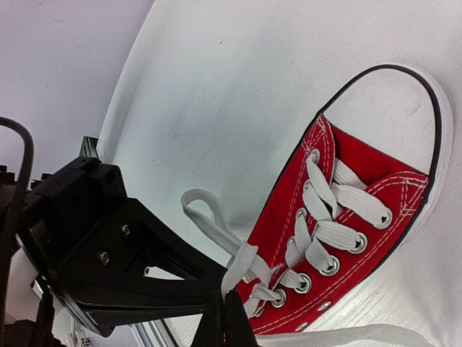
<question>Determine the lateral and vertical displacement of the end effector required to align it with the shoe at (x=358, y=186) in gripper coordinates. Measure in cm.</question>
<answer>Move 6.1 cm right and 3.5 cm up.</answer>
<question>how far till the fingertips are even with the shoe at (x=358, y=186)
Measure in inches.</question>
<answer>About 1.2 in.</answer>
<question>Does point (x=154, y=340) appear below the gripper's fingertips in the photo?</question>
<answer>Yes.</answer>
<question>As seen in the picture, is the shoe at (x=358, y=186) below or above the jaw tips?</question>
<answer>In the picture, the shoe at (x=358, y=186) is above the jaw tips.</answer>
